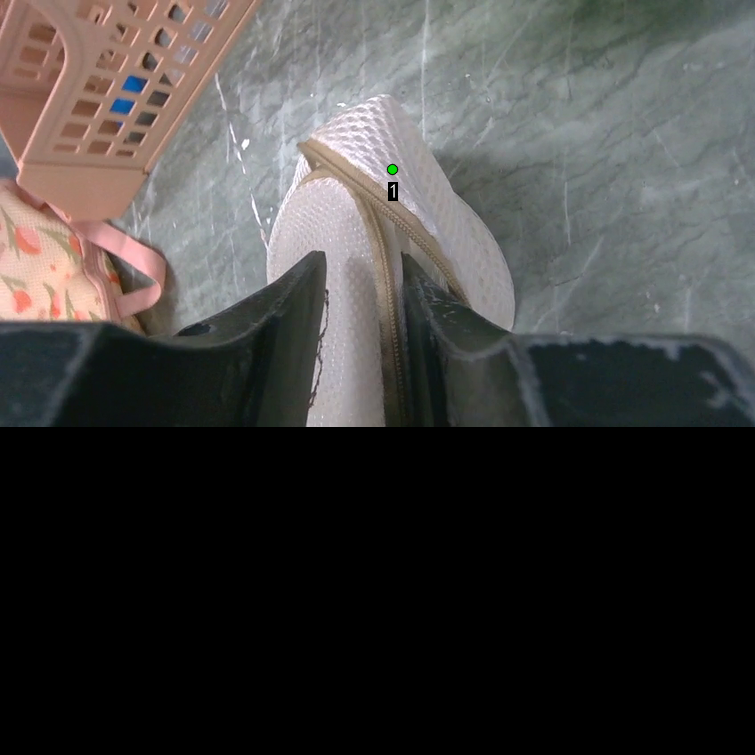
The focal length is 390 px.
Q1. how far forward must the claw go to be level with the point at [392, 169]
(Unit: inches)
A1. 0.7 inches

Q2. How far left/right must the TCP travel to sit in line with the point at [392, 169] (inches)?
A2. right 0.5 inches

